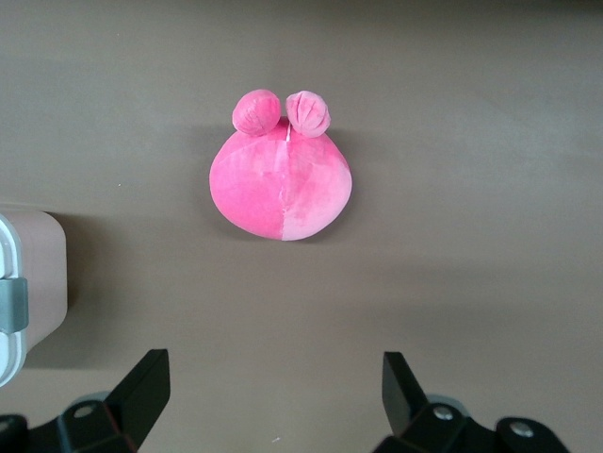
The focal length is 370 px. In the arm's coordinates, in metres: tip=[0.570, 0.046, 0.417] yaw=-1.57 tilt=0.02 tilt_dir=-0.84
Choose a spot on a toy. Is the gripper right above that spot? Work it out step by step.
Toy: at (279, 175)
Spot straight below the gripper: (290, 238)
Error right in the picture ≈ -0.010 m
Error up in the picture ≈ 0.094 m
Picture right, in the arm's axes = (cos(yaw), sin(yaw)) = (cos(-1.57), sin(-1.57)) = (0.001, -1.000)
Picture up, in the arm's axes = (-sin(yaw), cos(yaw)) = (1.000, 0.001)
Move = error right × picture right + error up × picture up = -0.010 × (0.001, -1.000) + 0.094 × (1.000, 0.001) = (0.094, 0.010) m
New position = tip + move = (0.570, 0.046) + (0.094, 0.010) = (0.664, 0.056) m
Distance to move = √(0.094² + 0.010²) = 0.095 m
Lined up (within 0.02 m)? 0.095 ≥ 0.02, so no
